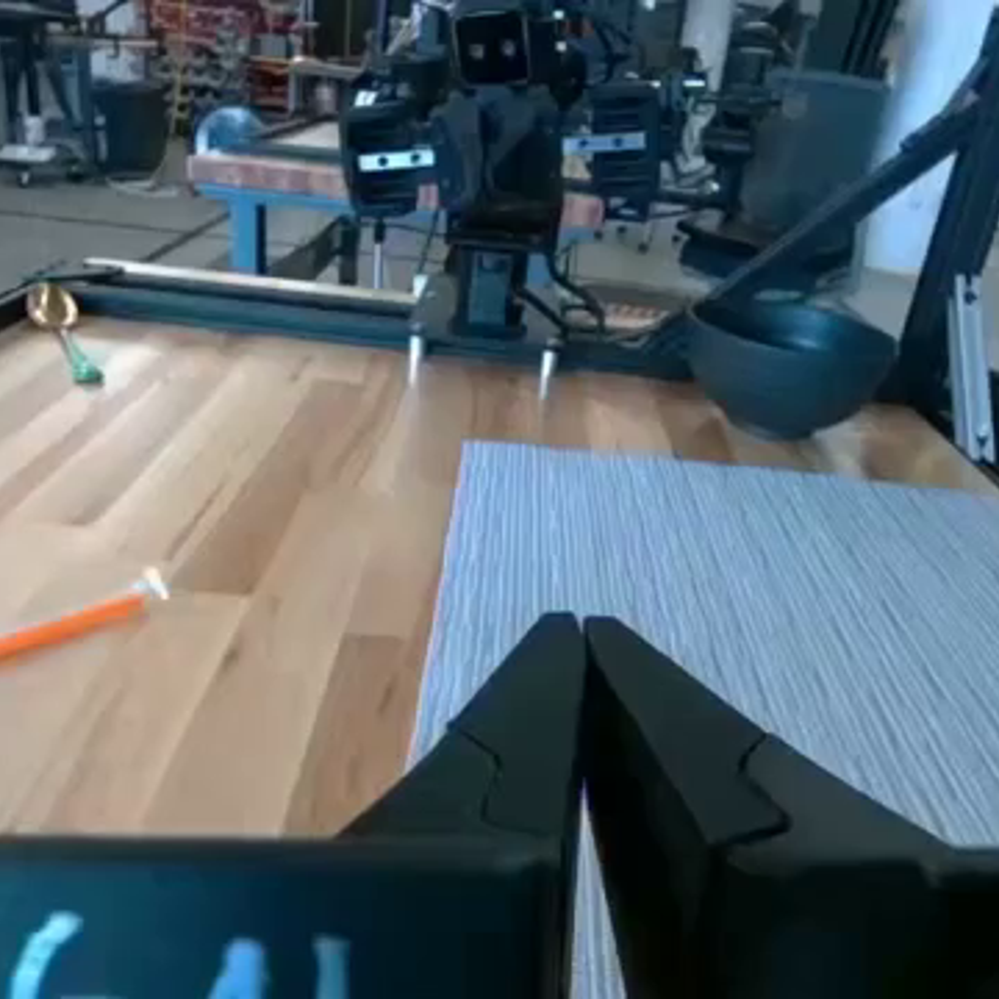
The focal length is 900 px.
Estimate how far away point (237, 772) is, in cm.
30.7
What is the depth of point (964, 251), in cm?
69.7
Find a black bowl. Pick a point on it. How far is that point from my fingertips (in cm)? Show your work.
Where the fingertips would meet: at (594, 665), depth ≈ 11.0 cm
Black bowl: at (792, 362), depth ≈ 60.5 cm
Ahead = object depth - fingertip depth = 60.5 - 11.0 = 49.5 cm
Right of the fingertips ≈ 17.9 cm
Down from the fingertips ≈ -11.7 cm
Straight-line distance = √(ahead² + right² + down²) = √(49.5² + 17.9² + (-11.7)²) = 53.9 cm
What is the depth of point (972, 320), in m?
0.702
